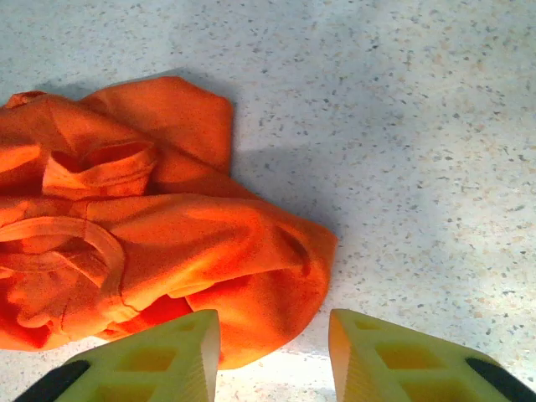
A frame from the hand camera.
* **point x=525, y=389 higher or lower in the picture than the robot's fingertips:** lower
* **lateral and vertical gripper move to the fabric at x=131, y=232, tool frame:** 8.8 cm left, then 3.4 cm down
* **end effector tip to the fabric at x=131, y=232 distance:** 14.3 cm
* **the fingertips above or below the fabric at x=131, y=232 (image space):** below
